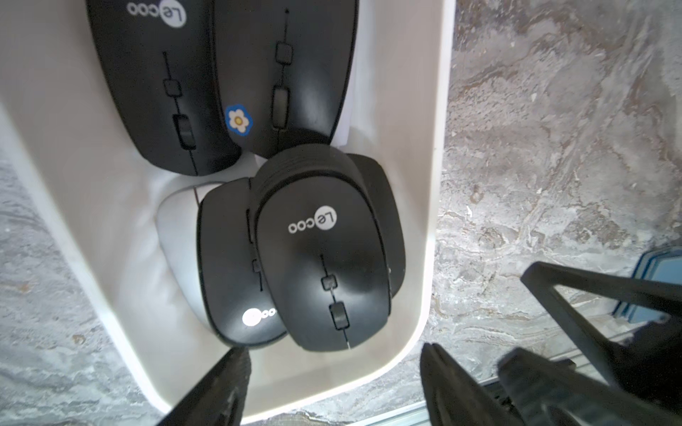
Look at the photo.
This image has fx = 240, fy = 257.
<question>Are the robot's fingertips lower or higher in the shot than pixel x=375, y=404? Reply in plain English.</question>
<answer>In the shot, the robot's fingertips appear higher than pixel x=375, y=404.</answer>
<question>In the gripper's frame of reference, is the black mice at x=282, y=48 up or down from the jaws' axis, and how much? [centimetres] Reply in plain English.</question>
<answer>The up/down offset of the black mice at x=282, y=48 from the tool axis, in the gripper's own frame, is 10.1 cm up.</answer>
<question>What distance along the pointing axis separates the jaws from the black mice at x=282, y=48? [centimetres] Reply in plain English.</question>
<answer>The along-axis distance from the fingertips to the black mice at x=282, y=48 works out to 4.4 cm.</answer>
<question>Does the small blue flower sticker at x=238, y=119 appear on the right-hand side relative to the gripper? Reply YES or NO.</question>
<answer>NO</answer>
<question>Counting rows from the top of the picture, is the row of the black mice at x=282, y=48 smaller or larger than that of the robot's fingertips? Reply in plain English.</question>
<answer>The row number is smaller for the black mice at x=282, y=48.</answer>
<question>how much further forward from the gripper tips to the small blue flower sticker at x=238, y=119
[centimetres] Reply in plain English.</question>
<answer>The fingertips would come level with the small blue flower sticker at x=238, y=119 after a forward move of 4.4 cm.</answer>
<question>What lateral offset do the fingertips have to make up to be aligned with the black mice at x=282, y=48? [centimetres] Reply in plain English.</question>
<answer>Measured sideways from the fingers, the position of the black mice at x=282, y=48 is 1.9 cm to the left.</answer>
